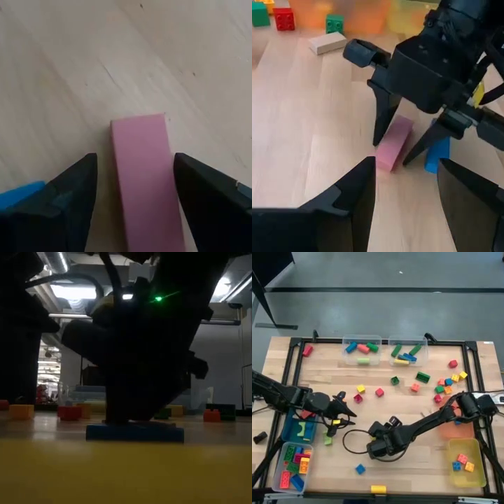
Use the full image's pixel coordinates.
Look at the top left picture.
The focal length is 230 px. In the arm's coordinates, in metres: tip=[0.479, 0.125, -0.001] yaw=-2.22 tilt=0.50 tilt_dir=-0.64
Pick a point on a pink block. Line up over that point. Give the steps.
Pink block: pixel (143, 178)
Where the gripper would land: (138, 164)
Error right in the picture ≈ 0.001 m
Error up in the picture ≈ -0.005 m
Picture right, in the arm's axes = (cos(yaw), sin(yaw)) = (cos(-2.22), sin(-2.22)) = (-0.605, -0.797)
Picture up, in the arm's axes = (-sin(yaw), cos(yaw)) = (0.797, -0.605)
Move = error right × picture right + error up × picture up = 0.001 × (-0.605, -0.797) + (-0.005) × (0.797, -0.605) = (-0.005, 0.002) m
Goal = tip + move = (0.479, 0.125) + (-0.005, 0.002) = (0.474, 0.127) m
Length of the move = √((-0.005)² + 0.002²) = 0.005 m
Lined up before the move (within 0.02 m)? 0.005 < 0.02, so yes
